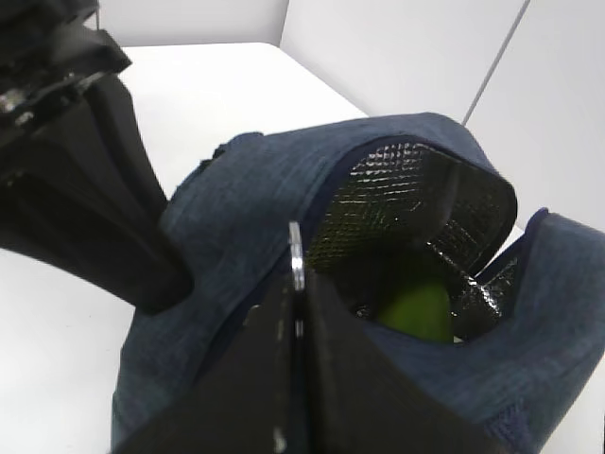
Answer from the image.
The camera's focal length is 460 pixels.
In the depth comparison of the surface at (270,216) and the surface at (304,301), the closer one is the surface at (304,301).
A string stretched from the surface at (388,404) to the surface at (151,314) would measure 0.113m.
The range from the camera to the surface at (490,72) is 0.571m.
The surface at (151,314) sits 0.159m from the camera.
